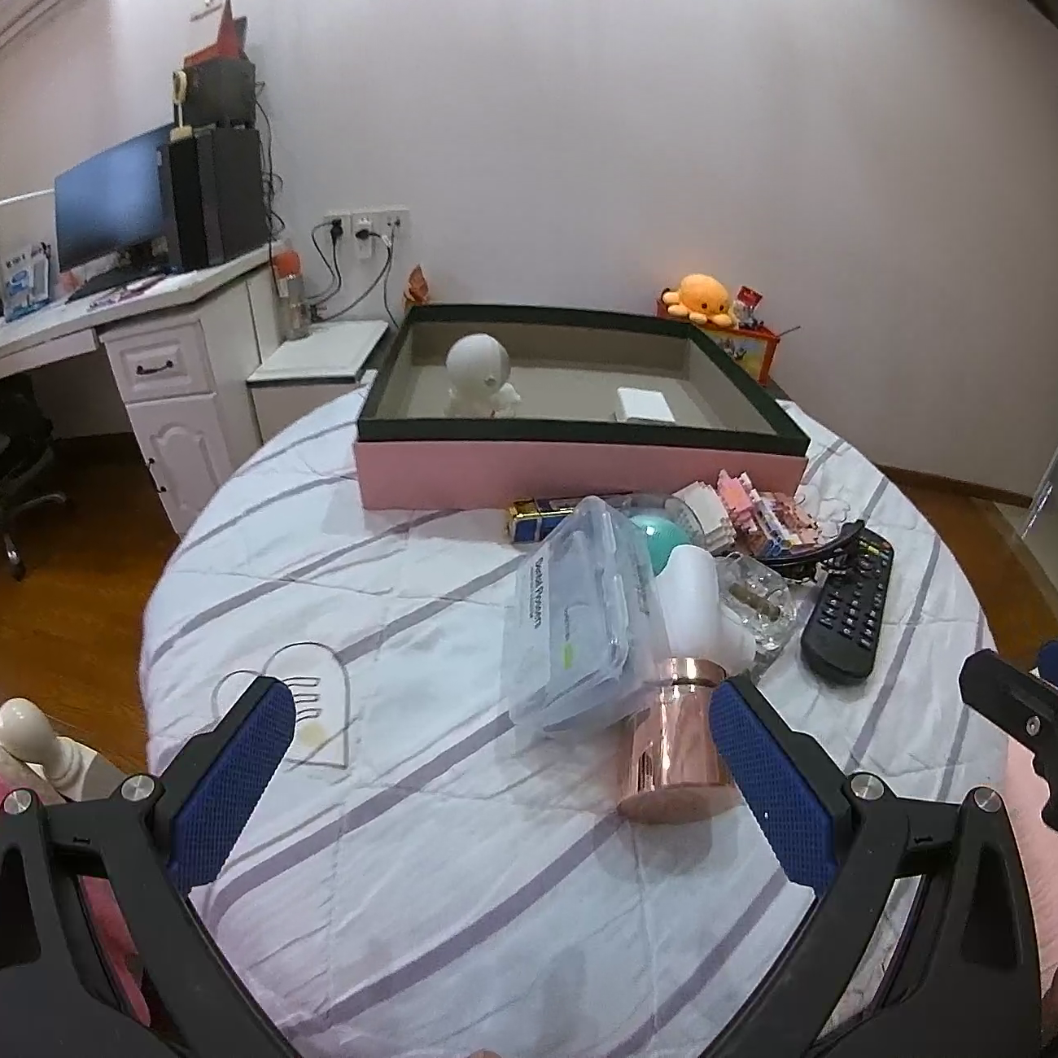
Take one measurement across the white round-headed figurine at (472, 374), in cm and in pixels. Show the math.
Physical size ≈ 4.1 cm
Edge pixels: (448, 375), (509, 374)
Apparent size = √((509 - 448)² + (375 - 374)²) = 61 px
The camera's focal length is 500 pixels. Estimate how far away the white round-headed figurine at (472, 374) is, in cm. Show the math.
Depth = focal length · physical size / apparent size = 500 · 4.1 / 61 = 33.6 cm
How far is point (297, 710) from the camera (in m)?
0.19
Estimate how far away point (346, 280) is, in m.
1.30
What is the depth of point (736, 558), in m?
0.23
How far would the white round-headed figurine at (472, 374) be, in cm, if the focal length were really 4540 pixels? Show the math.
Depth = focal length · physical size / apparent size = 4540 · 4.1 / 61 = 305.1 cm
